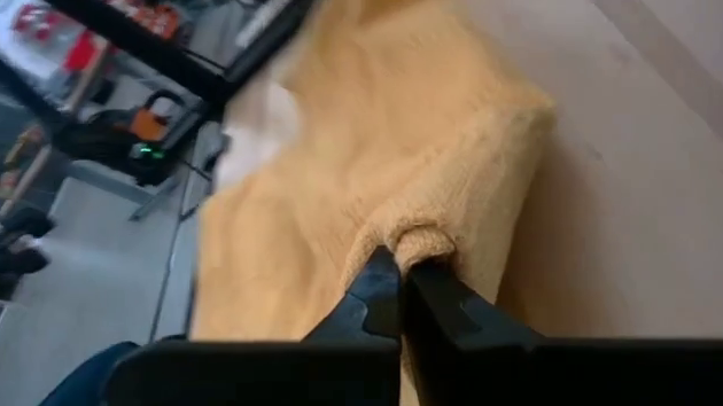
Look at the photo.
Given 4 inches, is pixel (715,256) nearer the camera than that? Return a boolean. false
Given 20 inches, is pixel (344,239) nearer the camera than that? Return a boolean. true
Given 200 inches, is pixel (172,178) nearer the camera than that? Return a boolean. true
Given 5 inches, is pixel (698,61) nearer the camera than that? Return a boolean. false
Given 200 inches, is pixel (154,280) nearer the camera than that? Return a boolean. true
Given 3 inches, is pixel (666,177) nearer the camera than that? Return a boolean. false
